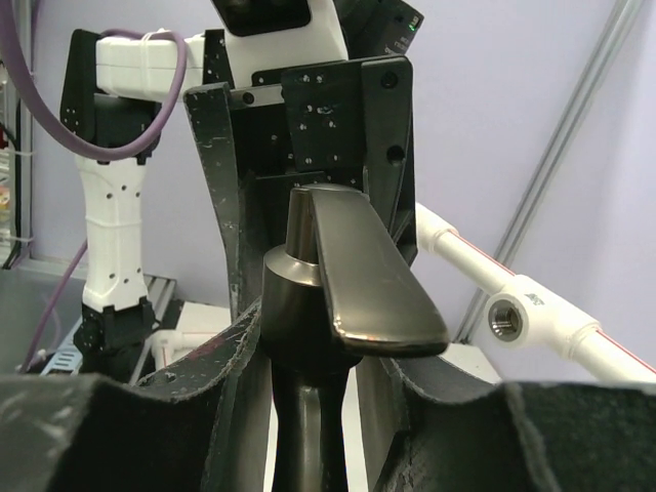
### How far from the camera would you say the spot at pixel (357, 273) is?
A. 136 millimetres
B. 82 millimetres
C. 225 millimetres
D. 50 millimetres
B

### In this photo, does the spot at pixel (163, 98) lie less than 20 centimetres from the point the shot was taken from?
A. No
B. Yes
A

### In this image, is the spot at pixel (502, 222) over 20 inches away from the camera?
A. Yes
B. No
A

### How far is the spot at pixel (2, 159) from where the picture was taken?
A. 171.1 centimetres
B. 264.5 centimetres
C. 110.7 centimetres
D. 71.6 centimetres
D

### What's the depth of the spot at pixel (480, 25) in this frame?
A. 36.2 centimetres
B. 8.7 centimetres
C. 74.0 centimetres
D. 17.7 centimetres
C

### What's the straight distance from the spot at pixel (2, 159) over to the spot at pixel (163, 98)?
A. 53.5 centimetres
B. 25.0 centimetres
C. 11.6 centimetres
A

